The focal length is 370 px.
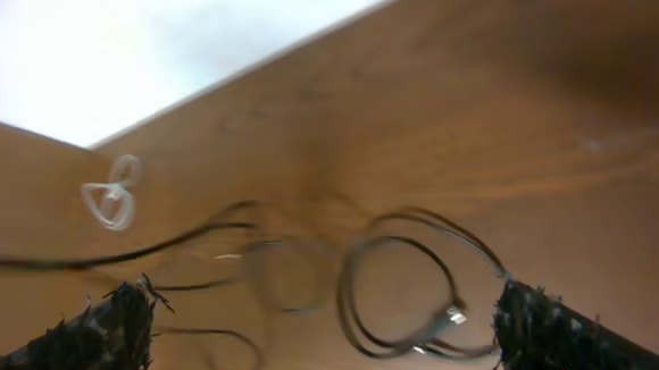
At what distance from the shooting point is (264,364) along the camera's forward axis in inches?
20.89

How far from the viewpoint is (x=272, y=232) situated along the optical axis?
582 millimetres

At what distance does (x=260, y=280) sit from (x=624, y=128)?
493 mm

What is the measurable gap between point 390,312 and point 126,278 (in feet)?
1.882

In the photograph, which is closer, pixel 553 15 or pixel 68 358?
pixel 68 358

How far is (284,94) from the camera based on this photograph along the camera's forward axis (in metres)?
0.642

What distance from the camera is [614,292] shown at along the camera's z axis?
1.174 ft

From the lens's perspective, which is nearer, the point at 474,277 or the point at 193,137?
the point at 474,277

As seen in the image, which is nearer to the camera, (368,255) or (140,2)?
(368,255)

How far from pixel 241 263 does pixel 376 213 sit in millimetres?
246

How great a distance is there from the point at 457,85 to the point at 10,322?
1003mm

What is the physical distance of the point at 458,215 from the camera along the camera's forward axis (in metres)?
0.446

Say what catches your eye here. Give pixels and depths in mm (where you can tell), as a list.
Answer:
- coil (350, 294): 490 mm
- white cable (108, 198)

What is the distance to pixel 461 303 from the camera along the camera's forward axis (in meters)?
0.421

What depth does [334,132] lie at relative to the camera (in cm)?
56.8

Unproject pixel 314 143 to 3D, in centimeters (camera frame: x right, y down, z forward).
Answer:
(-2.5, -6.5, 58.3)

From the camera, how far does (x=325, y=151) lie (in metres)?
0.567

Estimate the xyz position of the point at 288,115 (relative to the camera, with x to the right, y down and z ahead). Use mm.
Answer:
(-71, -119, 627)
